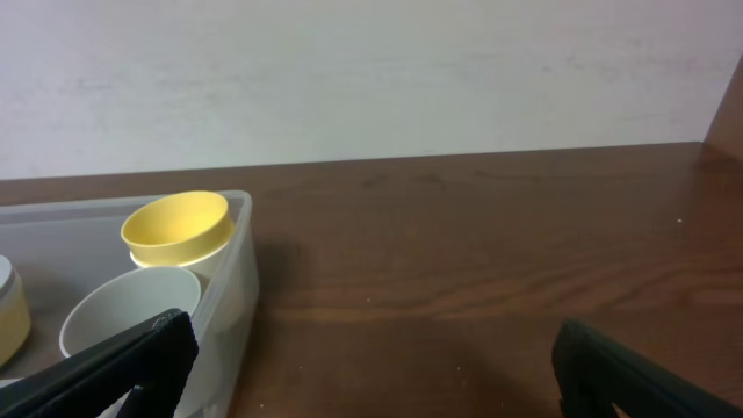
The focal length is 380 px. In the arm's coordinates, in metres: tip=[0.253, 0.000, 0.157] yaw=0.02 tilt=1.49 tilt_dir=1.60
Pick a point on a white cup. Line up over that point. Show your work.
White cup: at (116, 308)
Spot straight below the gripper: below the image
Error right in the image ≈ -0.175 m
Error up in the image ≈ 0.116 m
Image right, in the arm's axes = (cos(yaw), sin(yaw)) = (cos(0.02), sin(0.02)) = (1.000, 0.020)
Image up, in the arm's axes = (-sin(yaw), cos(yaw)) = (-0.020, 1.000)
Move = error right × image right + error up × image up = -0.175 × (1.000, 0.020) + 0.116 × (-0.020, 1.000) = (-0.177, 0.113) m
Goal = tip + move = (0.253, 0.000) + (-0.177, 0.113) = (0.076, 0.113) m
Distance to move = √((-0.177)² + 0.113²) = 0.210 m
Lined up already (within 0.02 m)? 0.210 ≥ 0.02, so no
